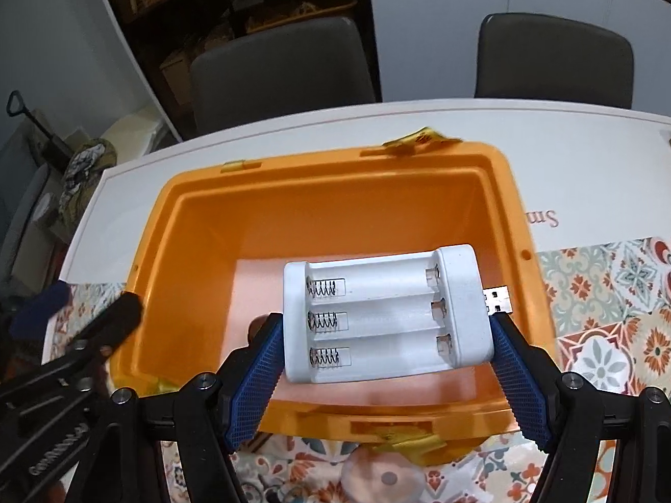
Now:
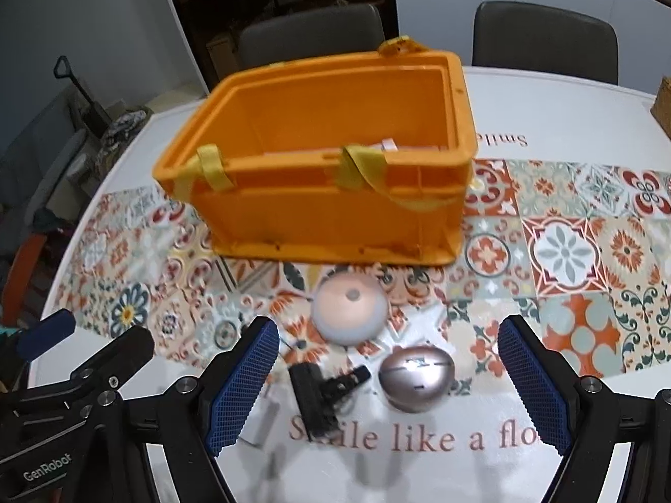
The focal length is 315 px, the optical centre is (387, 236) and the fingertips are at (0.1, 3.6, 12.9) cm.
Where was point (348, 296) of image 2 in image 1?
[384, 480]
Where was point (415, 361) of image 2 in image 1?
out of view
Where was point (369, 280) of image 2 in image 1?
[403, 461]
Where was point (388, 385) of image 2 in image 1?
out of view
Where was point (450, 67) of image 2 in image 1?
[494, 168]
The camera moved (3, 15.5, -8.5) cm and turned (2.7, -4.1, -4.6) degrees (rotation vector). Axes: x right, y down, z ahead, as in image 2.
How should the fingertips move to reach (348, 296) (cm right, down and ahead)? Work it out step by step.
Same point in image 1: (384, 480)
Lens distortion: too large to triangulate
Estimated depth ≈ 27.6 cm
Right of the camera = (x − centre x) × depth / focal length = (348 − 387) × 27.6 / 315 = -3.4 cm
Down from the camera = (y − centre y) × depth / focal length = (296 − 236) × 27.6 / 315 = 5.3 cm
From the fingertips = (right, down, depth) − fingertips = (-3.4, 5.3, 27.6) − (0.1, 3.6, 12.9) = (-3.5, 1.7, 14.7) cm
Between the fingers? no
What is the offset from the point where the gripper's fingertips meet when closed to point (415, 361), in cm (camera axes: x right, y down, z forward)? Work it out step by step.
Same point in image 1: out of view, so can't triangulate
Estimated depth ≈ 24.2 cm
Right of the camera ≈ 2.3 cm
Down from the camera ≈ 10.2 cm
From the fingertips = (right, down, depth) − fingertips = (2.3, 10.2, 24.2) − (0.1, 3.6, 12.9) = (2.2, 6.6, 11.3) cm
Between the fingers? no
